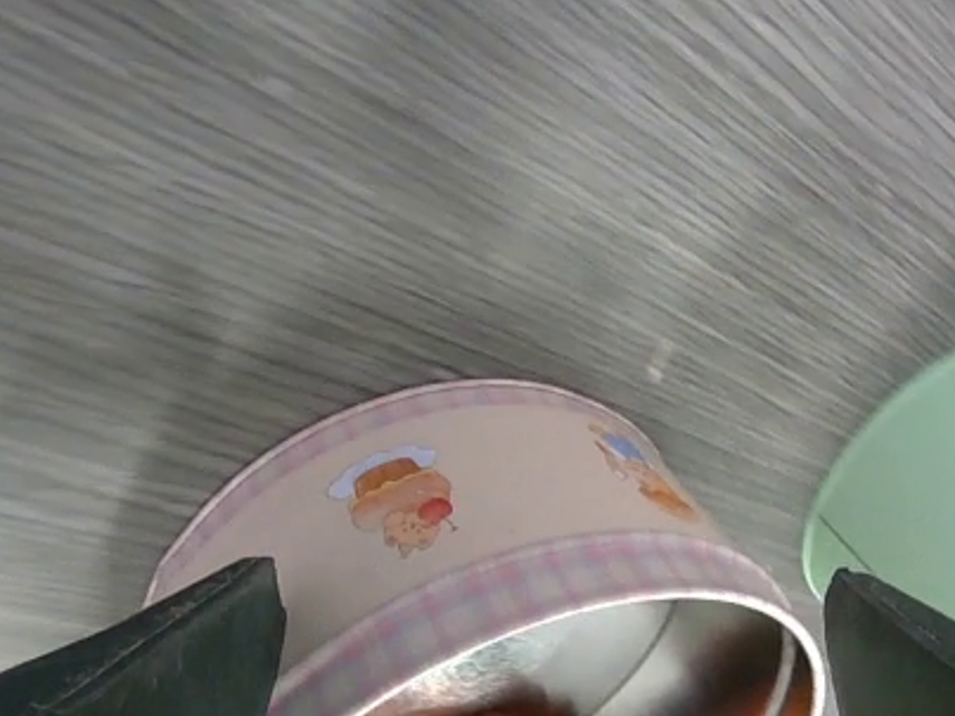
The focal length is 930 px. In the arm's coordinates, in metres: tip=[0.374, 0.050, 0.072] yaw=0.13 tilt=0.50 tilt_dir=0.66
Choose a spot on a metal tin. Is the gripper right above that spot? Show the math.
Metal tin: at (486, 546)
Spot straight below the gripper: (433, 403)
Error right in the picture ≈ -0.010 m, ignoring height (the point only appears right of the landing spot because of the viewpoint)
Error up in the picture ≈ 0.009 m, ignoring height (the point only appears below the landing spot because of the viewpoint)
Picture right, in the arm's axes = (cos(yaw), sin(yaw)) = (cos(0.13), sin(0.13)) = (0.992, 0.130)
Picture up, in the arm's axes = (-sin(yaw), cos(yaw)) = (-0.130, 0.992)
Move = error right * picture right + error up * picture up = -0.010 * (0.992, 0.130) + 0.009 * (-0.130, 0.992) = (-0.011, 0.008) m
Target = tip + move = (0.374, 0.050) + (-0.011, 0.008) = (0.363, 0.058) m
Length of the move = sqrt((-0.011)^2 + 0.008^2) = 0.014 m
Lined up (within 0.02 m)? 0.014 < 0.02, so yes
